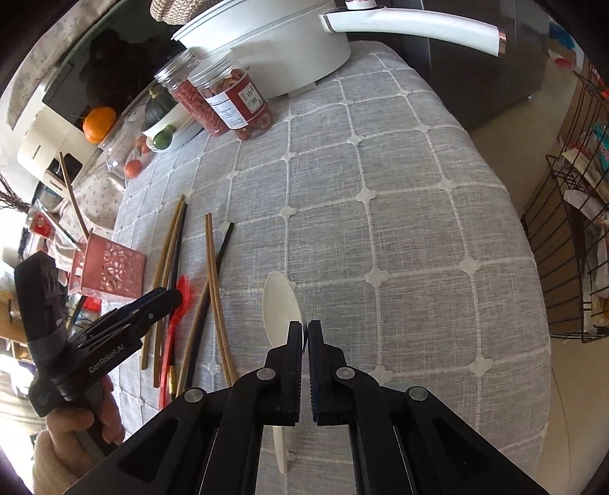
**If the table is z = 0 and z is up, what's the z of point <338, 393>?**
8.5 centimetres

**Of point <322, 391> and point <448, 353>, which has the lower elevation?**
point <448, 353>

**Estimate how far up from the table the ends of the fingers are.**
3.8 centimetres

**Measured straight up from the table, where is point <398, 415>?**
8.4 centimetres

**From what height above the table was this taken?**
16.4 centimetres

